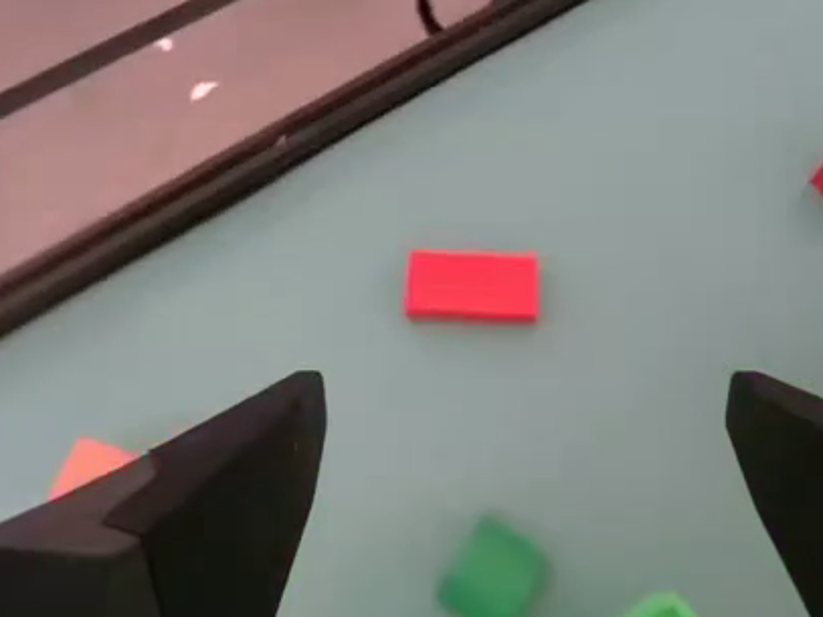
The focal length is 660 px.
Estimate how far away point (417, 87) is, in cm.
35.5
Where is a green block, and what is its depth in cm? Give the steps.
Location: (492, 583)
Edges: (458, 557), (530, 602)
Size in the image = sqrt((530 - 458)^2 + (602 - 557)^2) = 85 px
Real size ≈ 3.1 cm
Distance = focal length * real size / size in the image = 660 * 3.1 / 85 = 24.1 cm
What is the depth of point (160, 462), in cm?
7.4
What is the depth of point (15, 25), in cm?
154.7
